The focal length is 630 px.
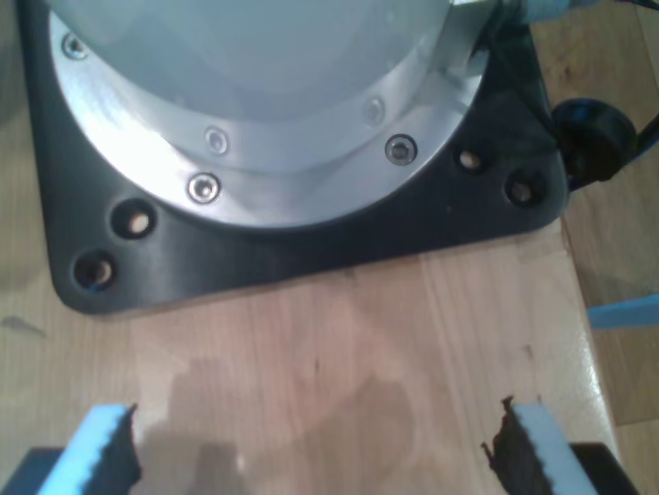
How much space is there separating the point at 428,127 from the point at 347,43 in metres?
0.075

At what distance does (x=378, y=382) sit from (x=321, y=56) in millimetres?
109

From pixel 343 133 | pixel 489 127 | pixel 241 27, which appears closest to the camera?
pixel 241 27

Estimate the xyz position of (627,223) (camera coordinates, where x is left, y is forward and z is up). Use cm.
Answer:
(-48.2, 102.9, 4.7)

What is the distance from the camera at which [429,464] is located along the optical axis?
0.173 metres

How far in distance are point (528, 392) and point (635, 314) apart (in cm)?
77.1

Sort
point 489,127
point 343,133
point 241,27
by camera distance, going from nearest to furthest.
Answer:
point 241,27
point 343,133
point 489,127

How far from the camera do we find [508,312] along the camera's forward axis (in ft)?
0.586

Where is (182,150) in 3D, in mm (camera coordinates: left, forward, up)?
(35, 150, 24)

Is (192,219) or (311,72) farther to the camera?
(192,219)

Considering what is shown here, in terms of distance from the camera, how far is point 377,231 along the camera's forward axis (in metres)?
0.166

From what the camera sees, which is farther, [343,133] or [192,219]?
[192,219]

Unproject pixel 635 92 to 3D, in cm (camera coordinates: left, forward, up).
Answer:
(-51.5, 107.1, 27.0)

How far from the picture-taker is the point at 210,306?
17.9 cm

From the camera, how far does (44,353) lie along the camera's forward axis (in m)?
0.177

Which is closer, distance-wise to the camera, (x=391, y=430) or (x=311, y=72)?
(x=311, y=72)

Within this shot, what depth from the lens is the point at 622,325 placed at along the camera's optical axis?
0.893 m

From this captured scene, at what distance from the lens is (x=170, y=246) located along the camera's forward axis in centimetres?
17.7

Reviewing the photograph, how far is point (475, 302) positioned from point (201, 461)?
8.8cm

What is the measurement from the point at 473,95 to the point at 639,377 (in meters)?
0.919

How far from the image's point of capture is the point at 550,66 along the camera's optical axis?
3.534 ft

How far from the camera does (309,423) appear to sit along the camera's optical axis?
17.4cm

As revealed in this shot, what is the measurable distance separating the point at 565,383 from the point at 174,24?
0.144 m
